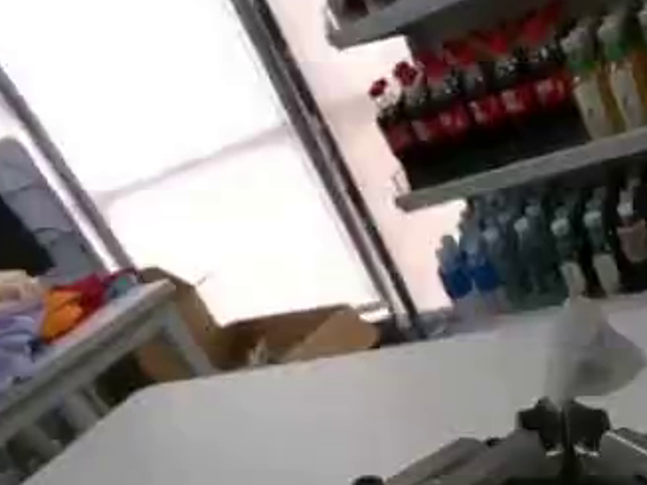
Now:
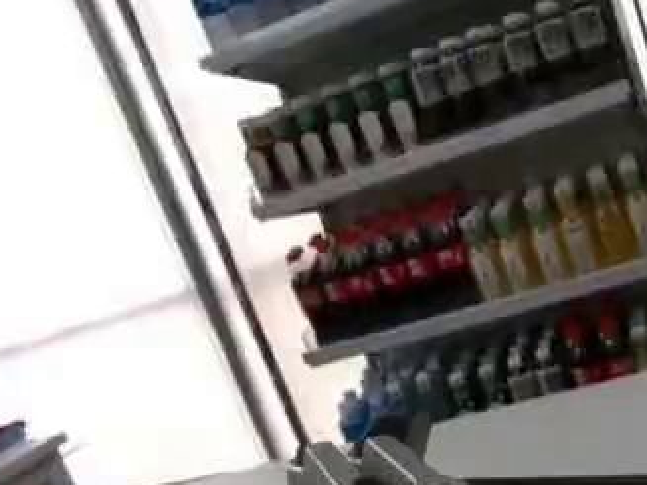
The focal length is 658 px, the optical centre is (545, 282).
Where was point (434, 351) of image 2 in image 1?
[535, 193]
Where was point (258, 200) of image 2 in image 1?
[333, 25]
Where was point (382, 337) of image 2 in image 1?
[478, 180]
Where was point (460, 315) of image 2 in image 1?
[563, 157]
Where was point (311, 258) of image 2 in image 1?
[396, 91]
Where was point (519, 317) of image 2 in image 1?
[632, 157]
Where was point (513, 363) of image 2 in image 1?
[623, 210]
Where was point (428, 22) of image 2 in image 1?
out of view
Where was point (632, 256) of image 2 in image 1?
out of view
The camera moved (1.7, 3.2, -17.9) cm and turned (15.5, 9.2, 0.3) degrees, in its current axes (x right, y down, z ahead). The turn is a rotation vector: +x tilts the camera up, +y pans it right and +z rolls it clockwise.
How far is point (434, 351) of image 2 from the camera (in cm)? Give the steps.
In image 1: (535, 193)
Lens distortion: small
With the camera's turn undone = (535, 193) rotated by (-15.5, -9.2, -0.3) degrees = (427, 373)
Disparity in y = 373 - 351 = 22 px
Pixels from centre = 373 - 282 = 91 px
Depth = (focal length × move down - pixels from centre × move ahead) / disparity = (658 × 3.2 - 91 × (-17.9)) / 22 = (2105.6 - (-1628.9)) / 22 = 3734.5 / 22 = 169.8 cm
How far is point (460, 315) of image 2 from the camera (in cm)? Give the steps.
In image 1: (563, 157)
Lens distortion: small
With the camera's turn undone = (563, 157) rotated by (-15.5, -9.2, -0.3) degrees = (456, 337)
Disparity in y = 337 - 315 = 22 px
Pixels from centre = 337 - 282 = 55 px
Depth = (focal length × move down - pixels from centre × move ahead) / disparity = (658 × 3.2 - 55 × (-17.9)) / 22 = (2105.6 - (-984.5)) / 22 = 3090.1 / 22 = 140.5 cm
